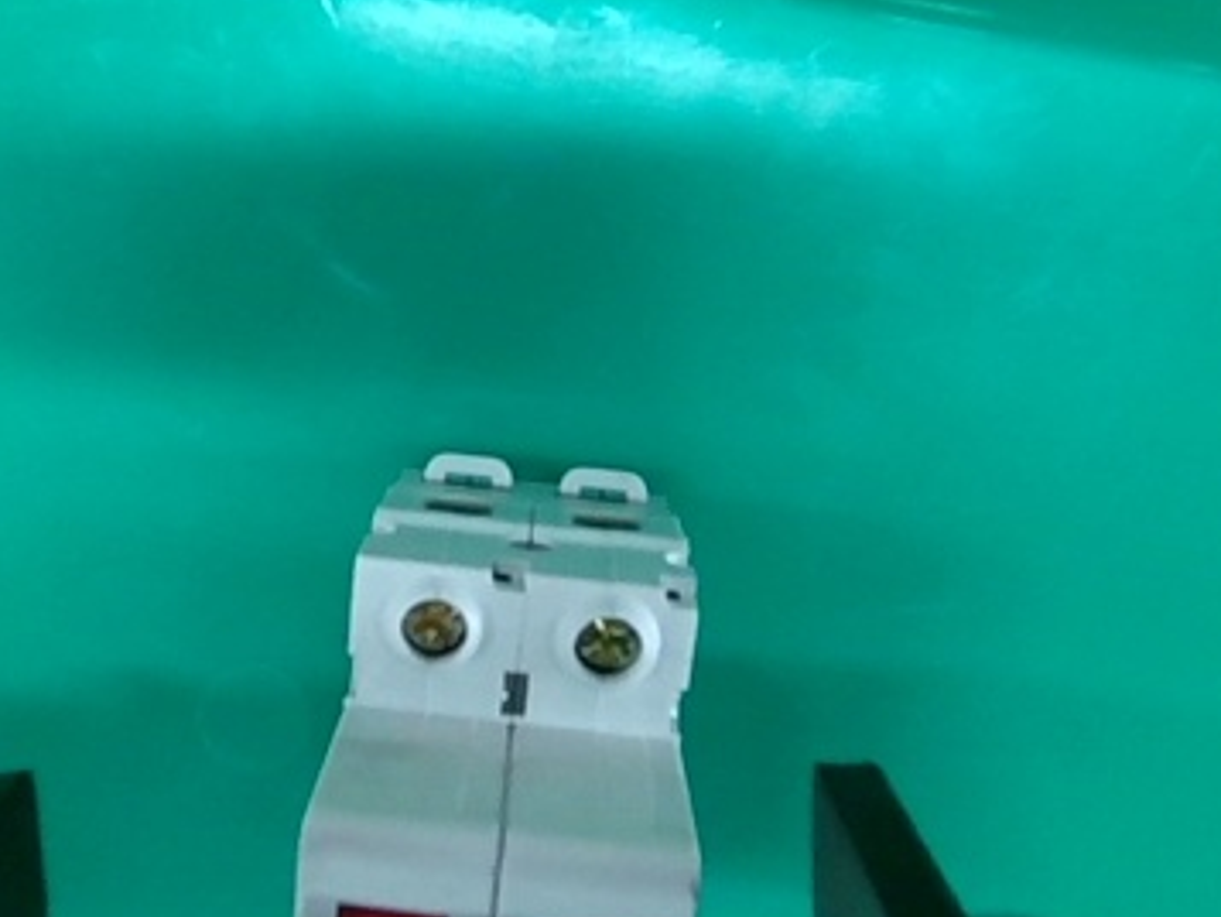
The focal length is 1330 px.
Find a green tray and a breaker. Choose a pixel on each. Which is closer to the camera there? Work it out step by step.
Green tray: pixel (53, 90), depth ≈ 17.4 cm
Breaker: pixel (494, 905), depth ≈ 11.8 cm
Depths: 11.8 < 17.4
Closer to the camera: breaker
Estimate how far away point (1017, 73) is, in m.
0.17
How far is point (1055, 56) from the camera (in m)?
0.17
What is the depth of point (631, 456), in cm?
17.8
